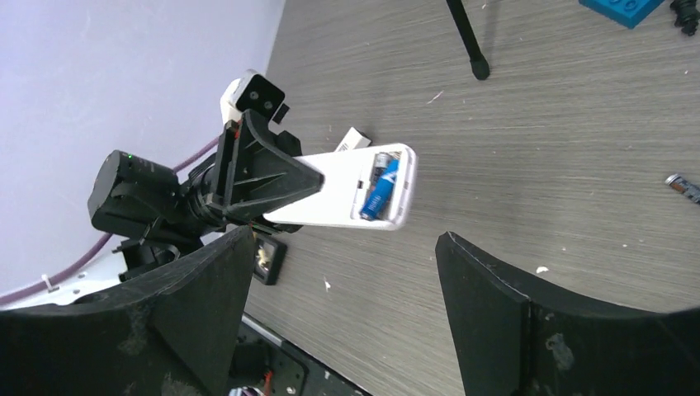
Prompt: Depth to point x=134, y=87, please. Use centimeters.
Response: Somewhere near 64.2 cm.

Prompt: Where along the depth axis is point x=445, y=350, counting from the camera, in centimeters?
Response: I'd say 37.7 cm.

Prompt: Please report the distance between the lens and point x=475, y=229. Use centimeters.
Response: Approximately 38.3 cm.

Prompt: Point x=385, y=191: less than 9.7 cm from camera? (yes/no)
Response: No.

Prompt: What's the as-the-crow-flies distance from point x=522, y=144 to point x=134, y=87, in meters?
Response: Close to 0.650 m.

